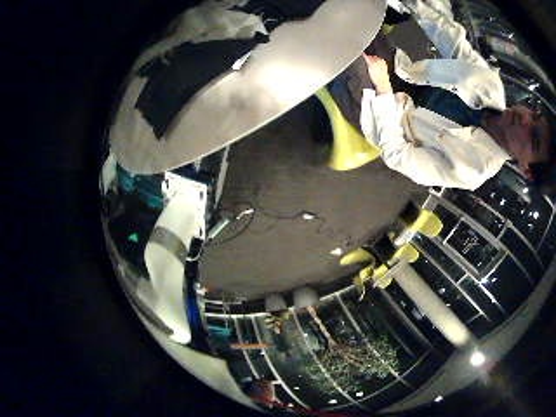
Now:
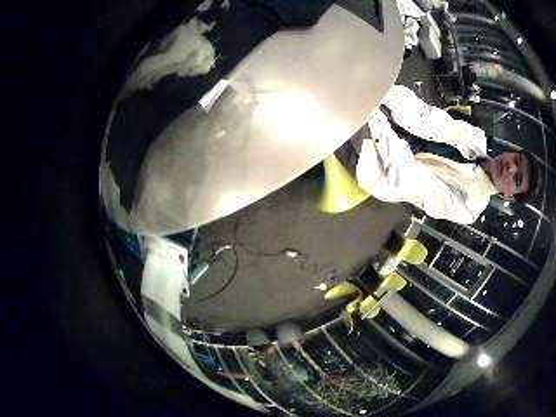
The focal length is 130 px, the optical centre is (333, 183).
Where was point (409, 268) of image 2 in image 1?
[424, 241]
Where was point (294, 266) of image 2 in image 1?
[311, 230]
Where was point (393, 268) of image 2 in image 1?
[408, 239]
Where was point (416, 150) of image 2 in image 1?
[416, 105]
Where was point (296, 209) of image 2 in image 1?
[311, 173]
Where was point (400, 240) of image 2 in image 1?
[416, 211]
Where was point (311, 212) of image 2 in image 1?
[327, 176]
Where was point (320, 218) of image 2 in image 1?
[335, 182]
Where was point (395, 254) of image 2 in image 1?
[410, 225]
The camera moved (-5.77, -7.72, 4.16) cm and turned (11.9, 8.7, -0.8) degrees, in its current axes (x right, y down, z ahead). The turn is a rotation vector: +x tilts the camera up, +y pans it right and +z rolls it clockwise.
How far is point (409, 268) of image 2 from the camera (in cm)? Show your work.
Same point in image 1: (424, 241)
Lens distortion: too large to triangulate
Depth by eye ≈ 292.6 cm
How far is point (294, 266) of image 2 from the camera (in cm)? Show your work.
Same point in image 1: (311, 230)
Lens distortion: too large to triangulate
Depth by eye ≈ 122.7 cm
